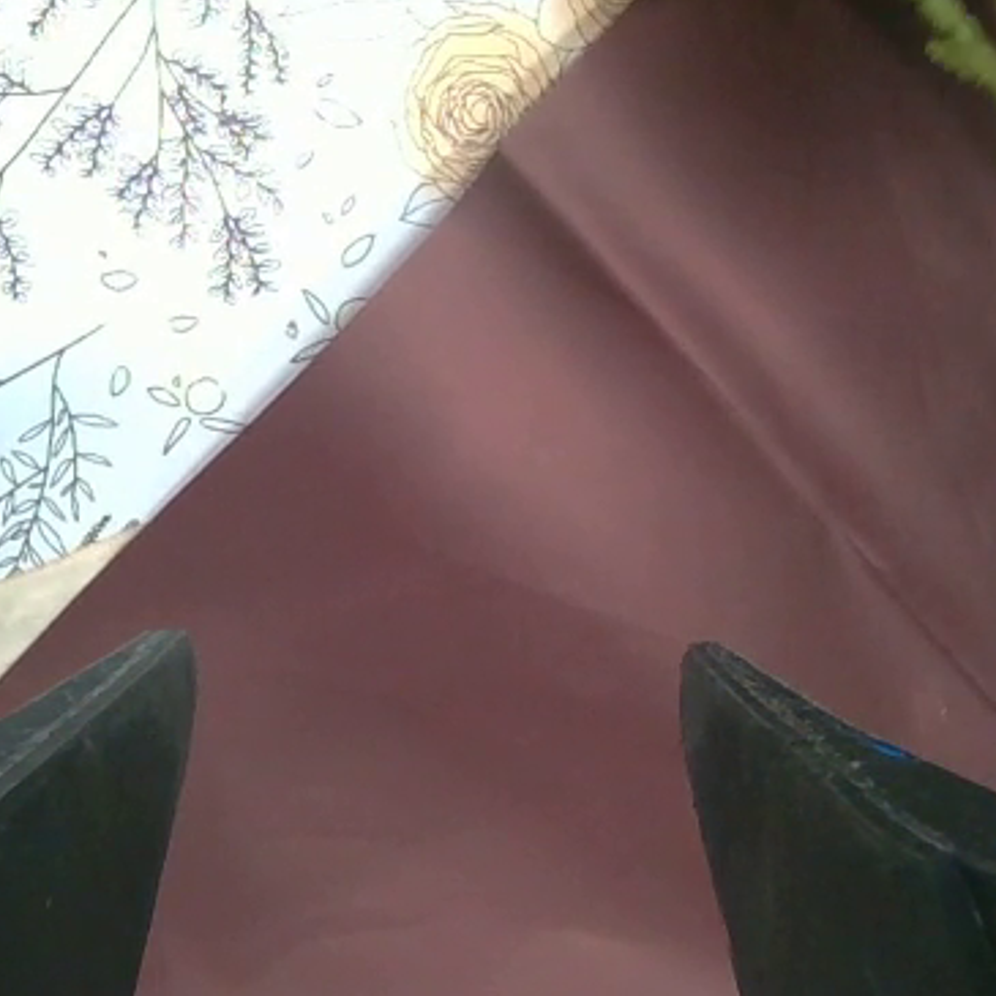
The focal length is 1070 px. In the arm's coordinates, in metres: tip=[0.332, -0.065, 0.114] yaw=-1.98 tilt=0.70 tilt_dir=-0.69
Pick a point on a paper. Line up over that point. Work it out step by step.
Paper: pixel (1, 173)
Spot straight below the gripper: (344, 529)
Gap right in the picture ≈ -0.067 m
Gap up in the picture ≈ 0.074 m
Picture right, in the arm's axes = (cos(yaw), sin(yaw)) = (cos(-1.98), sin(-1.98)) = (-0.398, -0.917)
Picture up, in the arm's axes = (-sin(yaw), cos(yaw)) = (0.917, -0.398)
Move = gap right * picture right + gap up * picture up = -0.067 * (-0.398, -0.917) + 0.074 * (0.917, -0.398) = (0.095, 0.032) m
Target = tip + move = (0.332, -0.065) + (0.095, 0.032) = (0.427, -0.033) m
Length of the move = sqrt(0.095^2 + 0.032^2) = 0.100 m
Lined up already (within 0.02 m)? 0.100 >= 0.02, so no
